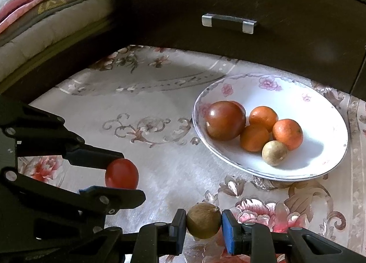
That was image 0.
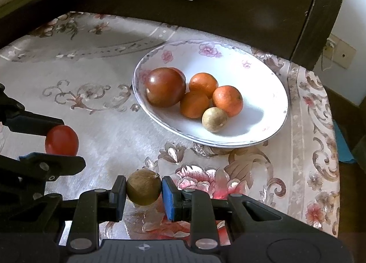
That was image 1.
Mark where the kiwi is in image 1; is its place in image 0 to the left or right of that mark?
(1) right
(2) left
1

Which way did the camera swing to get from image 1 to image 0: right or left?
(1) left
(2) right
1

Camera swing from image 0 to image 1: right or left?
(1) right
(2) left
1

